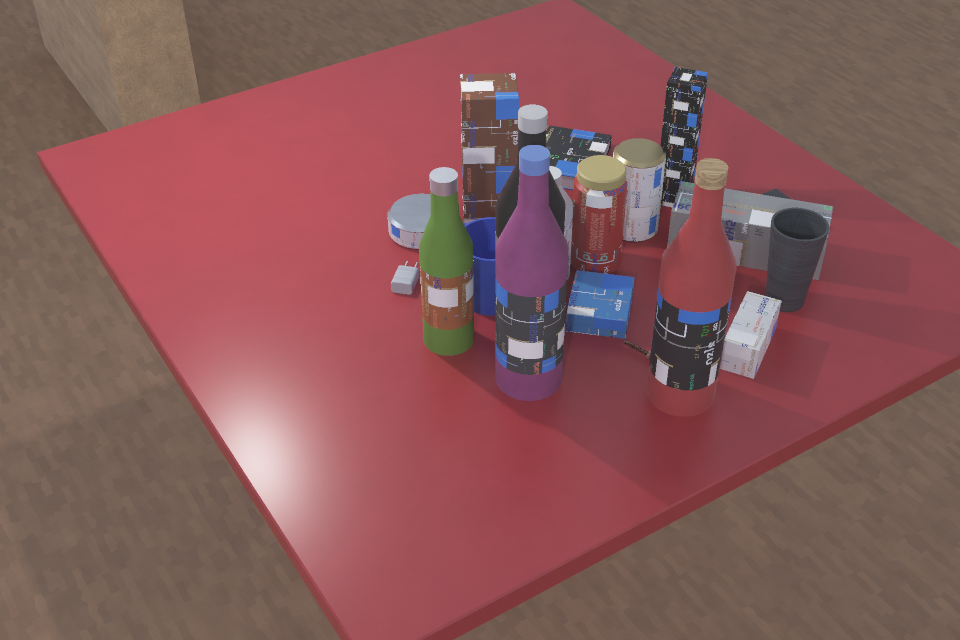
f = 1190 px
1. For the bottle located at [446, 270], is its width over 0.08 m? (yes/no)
No.
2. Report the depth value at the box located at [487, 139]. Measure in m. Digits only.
1.50
